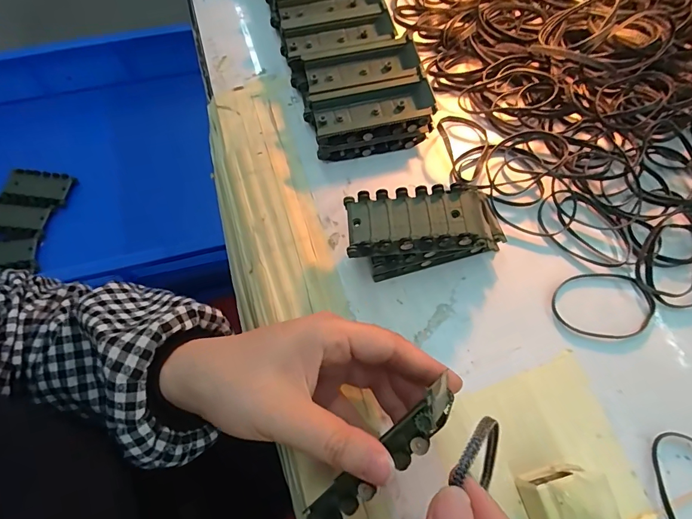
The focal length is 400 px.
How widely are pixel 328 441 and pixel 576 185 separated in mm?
276

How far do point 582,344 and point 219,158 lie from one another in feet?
1.048

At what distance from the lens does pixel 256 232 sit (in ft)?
1.012

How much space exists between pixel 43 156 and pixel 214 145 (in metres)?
0.497

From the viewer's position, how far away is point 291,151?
13.54 inches

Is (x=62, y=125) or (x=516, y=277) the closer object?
(x=516, y=277)

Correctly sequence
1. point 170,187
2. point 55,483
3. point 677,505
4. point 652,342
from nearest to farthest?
point 677,505 < point 652,342 < point 55,483 < point 170,187

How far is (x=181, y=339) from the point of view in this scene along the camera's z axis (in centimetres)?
22.5

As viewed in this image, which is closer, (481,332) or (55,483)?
(481,332)

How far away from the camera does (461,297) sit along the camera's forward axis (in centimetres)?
28.9

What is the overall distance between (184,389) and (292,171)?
0.638ft

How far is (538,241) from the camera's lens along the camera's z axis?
302 millimetres

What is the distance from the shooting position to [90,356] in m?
0.244

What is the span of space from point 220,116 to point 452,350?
0.287 metres

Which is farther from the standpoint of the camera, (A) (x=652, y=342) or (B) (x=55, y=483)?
(B) (x=55, y=483)

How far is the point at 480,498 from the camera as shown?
15.7 cm

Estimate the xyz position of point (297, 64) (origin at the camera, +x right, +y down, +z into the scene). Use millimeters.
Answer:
(-43, -172, 353)

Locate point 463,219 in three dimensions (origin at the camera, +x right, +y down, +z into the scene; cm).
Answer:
(7.7, -2.6, 26.2)

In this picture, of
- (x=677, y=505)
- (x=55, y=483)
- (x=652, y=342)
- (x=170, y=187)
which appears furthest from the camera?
(x=170, y=187)

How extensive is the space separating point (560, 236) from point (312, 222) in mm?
191

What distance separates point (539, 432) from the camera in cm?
25.3

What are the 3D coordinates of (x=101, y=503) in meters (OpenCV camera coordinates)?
(-0.225, 0.225, 0.368)

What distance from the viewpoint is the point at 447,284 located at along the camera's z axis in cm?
29.3
